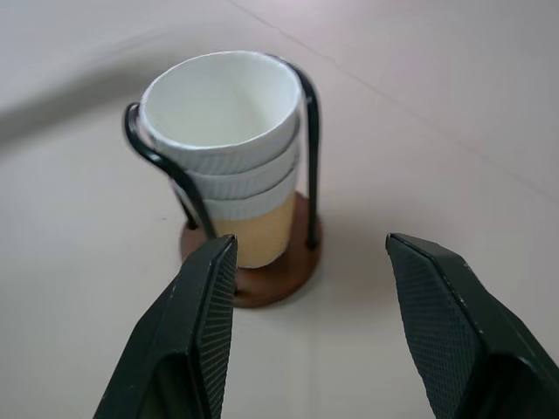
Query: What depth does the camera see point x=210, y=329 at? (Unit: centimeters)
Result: approximately 7 centimeters
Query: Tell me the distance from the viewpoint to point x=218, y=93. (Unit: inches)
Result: approximately 7 inches
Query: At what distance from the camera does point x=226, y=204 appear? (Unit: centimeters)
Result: approximately 17 centimeters
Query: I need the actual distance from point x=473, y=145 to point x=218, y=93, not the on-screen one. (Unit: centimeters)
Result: approximately 24 centimeters
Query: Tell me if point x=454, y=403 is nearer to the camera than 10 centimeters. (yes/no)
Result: yes
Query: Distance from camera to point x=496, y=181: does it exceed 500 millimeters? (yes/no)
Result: no
